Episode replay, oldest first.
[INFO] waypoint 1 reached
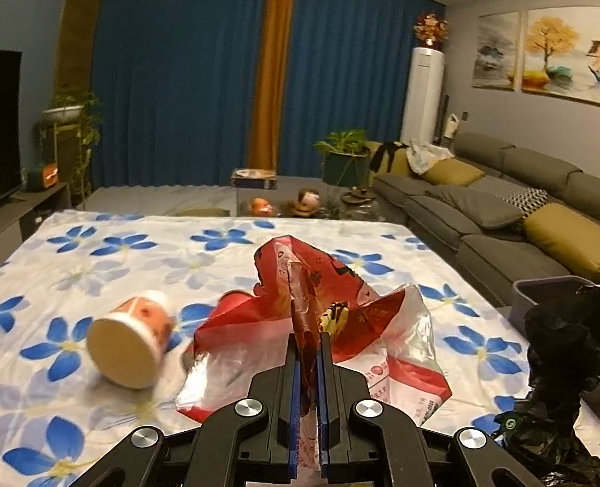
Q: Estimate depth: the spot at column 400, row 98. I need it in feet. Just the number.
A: 10.9
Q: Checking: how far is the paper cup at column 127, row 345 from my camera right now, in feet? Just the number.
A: 0.8
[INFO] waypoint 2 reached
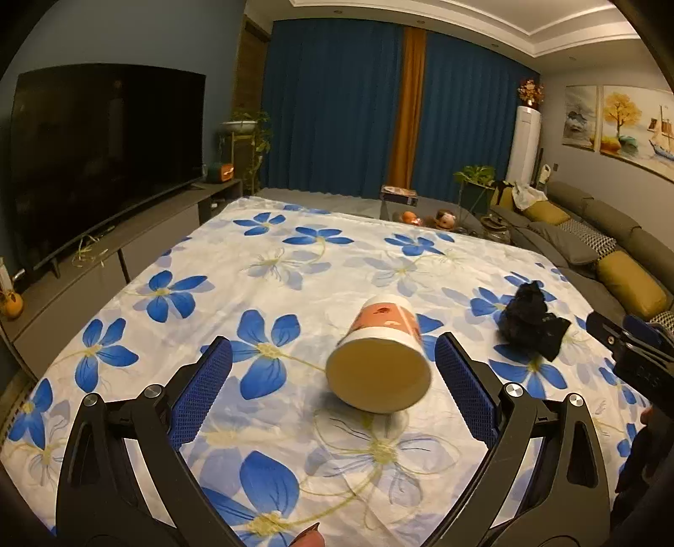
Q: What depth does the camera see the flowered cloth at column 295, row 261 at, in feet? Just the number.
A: 1.2
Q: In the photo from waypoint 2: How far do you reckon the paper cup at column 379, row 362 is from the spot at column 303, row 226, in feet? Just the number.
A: 1.2
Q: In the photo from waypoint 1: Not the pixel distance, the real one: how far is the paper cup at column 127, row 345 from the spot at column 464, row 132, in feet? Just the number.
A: 11.3
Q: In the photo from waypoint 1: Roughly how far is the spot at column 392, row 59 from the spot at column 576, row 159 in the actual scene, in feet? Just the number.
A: 7.2
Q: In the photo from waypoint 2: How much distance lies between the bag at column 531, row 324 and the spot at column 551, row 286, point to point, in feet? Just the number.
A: 0.9
